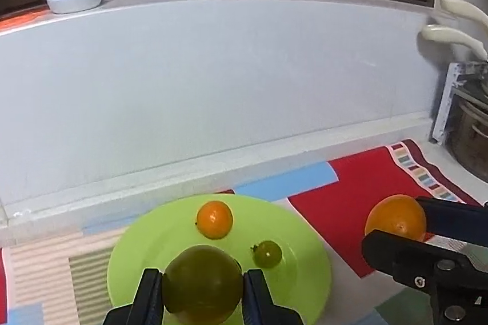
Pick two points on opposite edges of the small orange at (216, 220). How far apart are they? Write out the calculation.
Real span ≈ 4.0 cm
Edges: (196, 220), (233, 220)
Apparent span = 233 − 196 = 37 px
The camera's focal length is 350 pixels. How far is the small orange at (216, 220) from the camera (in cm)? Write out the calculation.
Distance from the camera = focal length × real span / apparent span = 350 × 4.0 / 37 = 37.8 cm
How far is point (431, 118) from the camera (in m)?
0.56
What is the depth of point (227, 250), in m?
0.37
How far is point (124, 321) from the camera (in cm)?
8.8
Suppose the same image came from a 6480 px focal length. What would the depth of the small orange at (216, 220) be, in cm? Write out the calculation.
Distance from the camera = focal length × real span / apparent span = 6480 × 4.0 / 37 = 700.5 cm
